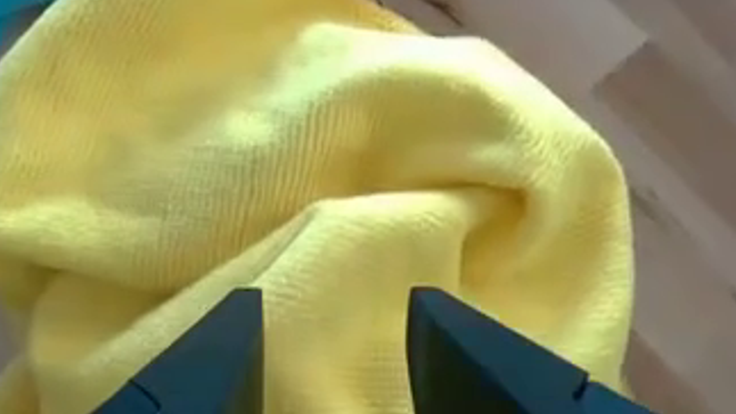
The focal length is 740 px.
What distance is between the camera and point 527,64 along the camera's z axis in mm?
314

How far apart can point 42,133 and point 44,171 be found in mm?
10

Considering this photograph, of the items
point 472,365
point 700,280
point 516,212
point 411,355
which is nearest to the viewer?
point 472,365

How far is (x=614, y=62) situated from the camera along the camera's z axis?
0.315 metres

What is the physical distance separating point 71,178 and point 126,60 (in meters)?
0.034

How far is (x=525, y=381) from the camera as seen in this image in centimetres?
7.7

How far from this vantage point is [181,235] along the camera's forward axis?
17.7 centimetres

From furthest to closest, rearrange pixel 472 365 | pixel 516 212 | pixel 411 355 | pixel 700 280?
1. pixel 700 280
2. pixel 516 212
3. pixel 411 355
4. pixel 472 365

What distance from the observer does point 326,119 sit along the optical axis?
0.174 meters

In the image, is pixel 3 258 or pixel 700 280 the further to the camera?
pixel 700 280

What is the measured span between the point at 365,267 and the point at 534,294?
4.1 cm

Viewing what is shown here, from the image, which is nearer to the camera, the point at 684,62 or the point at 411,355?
the point at 411,355

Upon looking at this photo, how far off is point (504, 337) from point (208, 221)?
0.103m

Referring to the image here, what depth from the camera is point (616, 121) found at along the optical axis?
31.1cm

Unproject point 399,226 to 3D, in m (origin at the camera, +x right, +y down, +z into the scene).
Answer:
(0.006, 0.004, 0.166)

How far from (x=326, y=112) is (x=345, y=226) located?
0.029 metres

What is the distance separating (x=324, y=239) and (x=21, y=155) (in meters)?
0.084

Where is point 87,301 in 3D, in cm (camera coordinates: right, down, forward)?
(-7.3, 2.5, 18.5)

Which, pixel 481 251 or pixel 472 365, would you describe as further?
pixel 481 251

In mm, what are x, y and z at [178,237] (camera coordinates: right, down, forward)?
(-46, 7, 177)

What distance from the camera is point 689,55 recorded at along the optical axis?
1.035ft

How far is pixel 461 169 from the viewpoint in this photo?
0.172 metres

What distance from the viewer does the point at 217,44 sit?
0.193 meters
